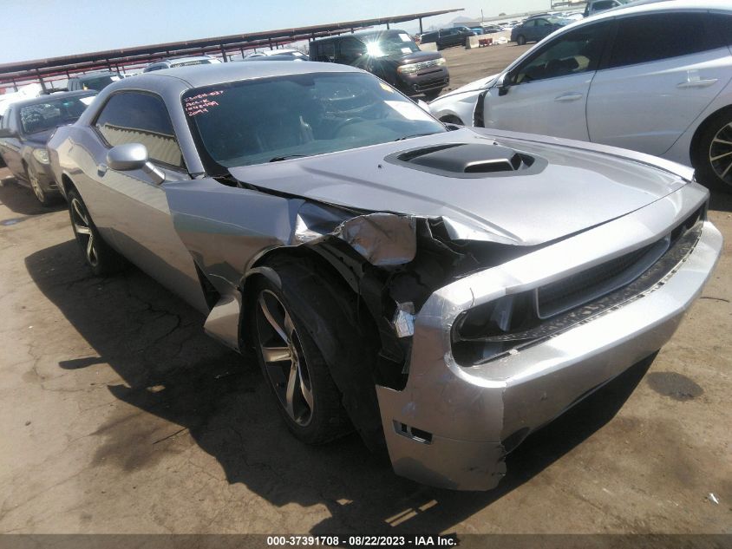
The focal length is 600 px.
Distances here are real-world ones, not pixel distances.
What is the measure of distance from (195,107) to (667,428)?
9.35 ft

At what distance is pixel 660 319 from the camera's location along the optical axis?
2182mm

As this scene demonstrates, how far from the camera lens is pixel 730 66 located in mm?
4728

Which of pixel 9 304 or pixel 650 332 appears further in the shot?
pixel 9 304

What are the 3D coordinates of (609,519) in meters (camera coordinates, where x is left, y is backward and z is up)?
(-0.86, -2.12, -0.86)

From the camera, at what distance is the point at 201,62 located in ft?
58.7

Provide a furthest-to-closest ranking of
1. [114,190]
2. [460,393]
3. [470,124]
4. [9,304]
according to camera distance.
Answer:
[470,124] > [9,304] > [114,190] > [460,393]

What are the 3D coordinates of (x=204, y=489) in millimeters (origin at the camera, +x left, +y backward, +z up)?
(685, -2546, -911)

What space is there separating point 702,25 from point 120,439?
5265mm

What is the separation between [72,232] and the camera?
708 cm

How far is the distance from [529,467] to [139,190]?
104 inches

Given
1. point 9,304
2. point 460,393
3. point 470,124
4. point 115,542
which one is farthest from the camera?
point 470,124

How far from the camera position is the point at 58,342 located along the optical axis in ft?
13.8

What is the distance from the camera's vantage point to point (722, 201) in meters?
5.08

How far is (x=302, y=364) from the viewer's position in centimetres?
255

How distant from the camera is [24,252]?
656 centimetres

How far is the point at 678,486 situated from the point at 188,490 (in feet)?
6.38

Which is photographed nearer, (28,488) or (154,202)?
(28,488)

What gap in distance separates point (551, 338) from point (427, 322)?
0.46m

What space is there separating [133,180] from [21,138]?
640 centimetres

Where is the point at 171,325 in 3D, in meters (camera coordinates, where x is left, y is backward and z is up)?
(1.37, -4.23, -0.36)

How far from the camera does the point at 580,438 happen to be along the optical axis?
2.54 m

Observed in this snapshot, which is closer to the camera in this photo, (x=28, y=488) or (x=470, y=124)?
(x=28, y=488)
